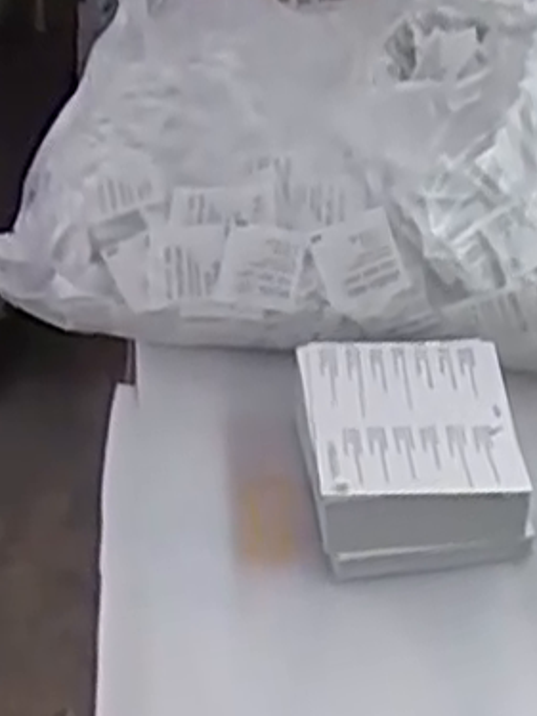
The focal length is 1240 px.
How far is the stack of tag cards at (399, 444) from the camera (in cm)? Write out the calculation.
Endpoints: (410, 341), (410, 572)
Physical span ~ 10.6 cm
Span in the image = 572 - 341 = 231 px
Distance from the camera = focal length * physical span / span in the image = 1240 * 10.6 / 231 = 56.9 cm
